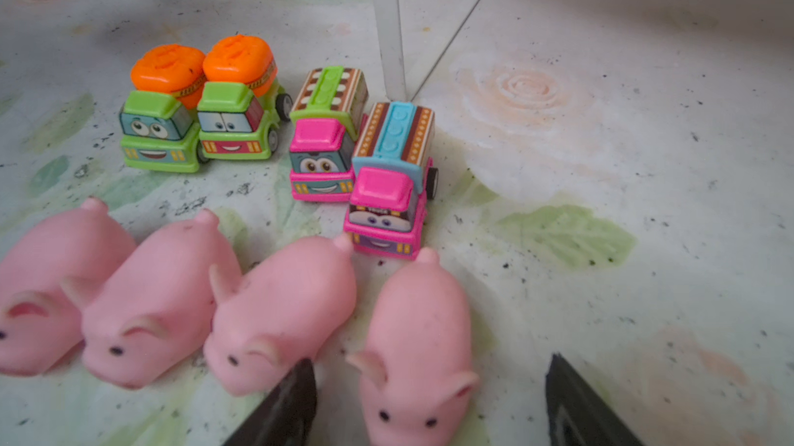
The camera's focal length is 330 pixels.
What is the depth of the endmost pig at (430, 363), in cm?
8.4
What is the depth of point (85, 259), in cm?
10.1
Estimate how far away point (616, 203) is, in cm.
14.2
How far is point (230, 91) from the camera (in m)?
0.138
